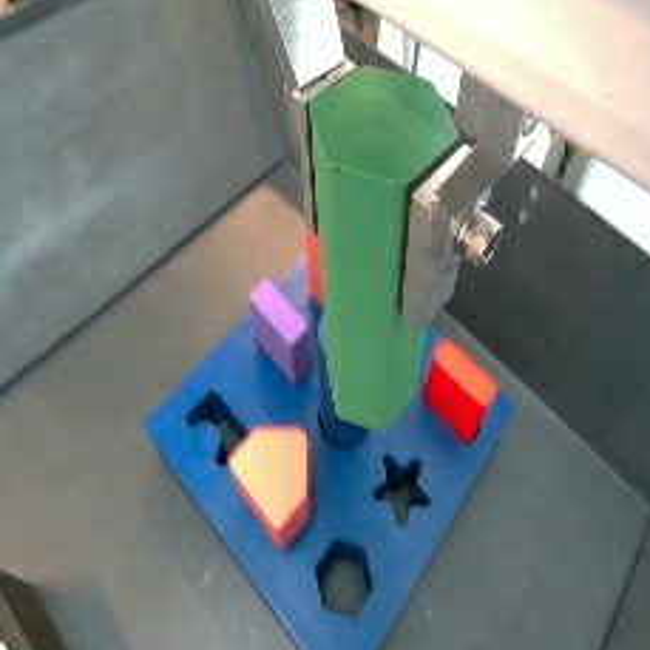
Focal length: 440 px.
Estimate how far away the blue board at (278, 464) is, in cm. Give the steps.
Physical size ~ 23.9 cm
Opposite edges: (166, 400), (433, 553)
Apparent size = sqrt((433 - 166)**2 + (553 - 400)**2) = 308 px
Depth = focal length * physical size / apparent size = 440 * 23.9 / 308 = 34.1 cm
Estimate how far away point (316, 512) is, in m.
0.346
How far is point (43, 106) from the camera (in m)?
0.436
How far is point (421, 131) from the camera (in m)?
0.119
